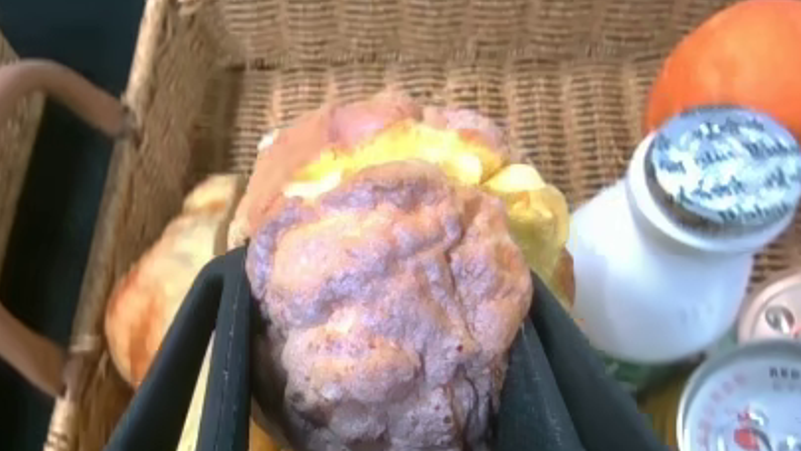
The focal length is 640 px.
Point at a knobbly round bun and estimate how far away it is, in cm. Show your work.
Position in the image: (388, 273)
Endpoints: (257, 337), (520, 321)
Size in pixels = √((520 − 257)² + (337 − 321)²) = 263 px
True size ≈ 4.0 cm
Depth = focal length × true size / size in pixels = 640 × 4.0 / 263 = 9.7 cm
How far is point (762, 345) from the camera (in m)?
0.171
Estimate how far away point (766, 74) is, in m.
0.229
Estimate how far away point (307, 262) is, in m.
0.096
